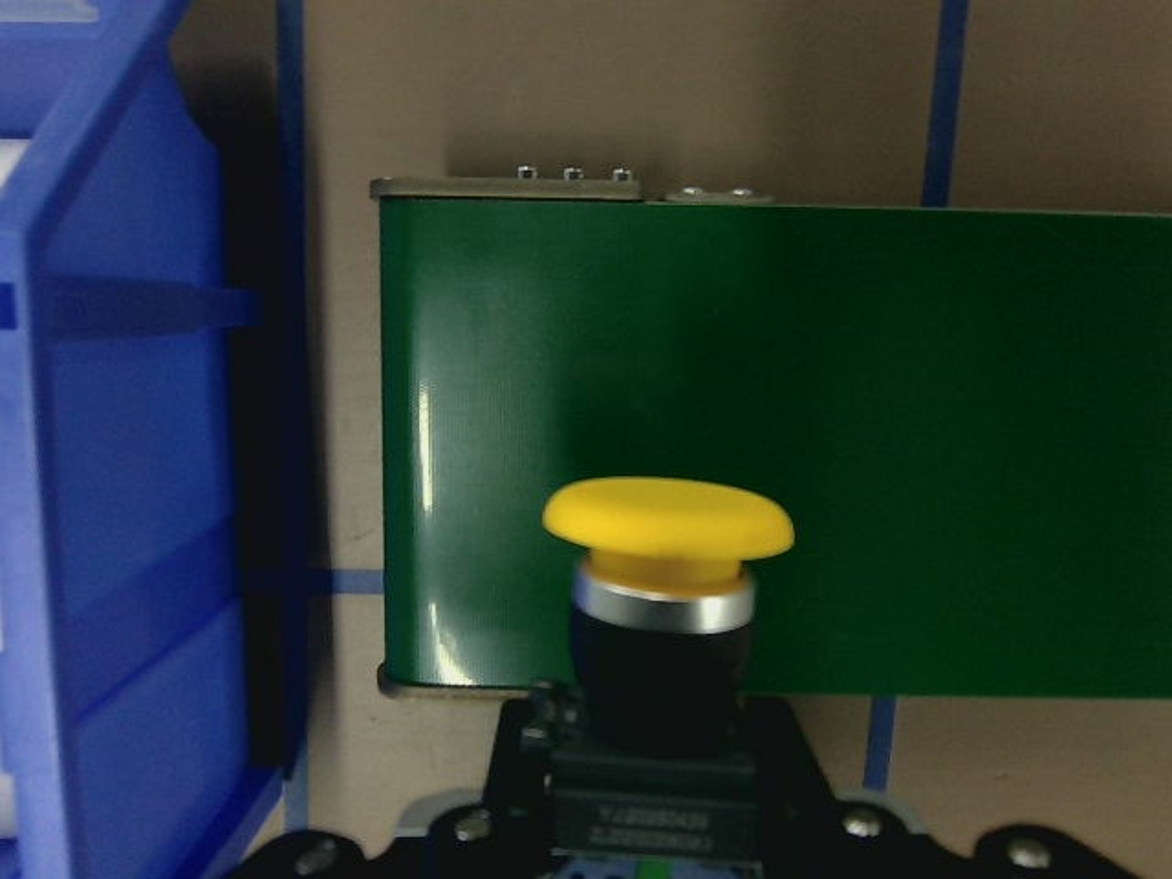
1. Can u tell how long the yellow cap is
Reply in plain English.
Estimated 4 cm.
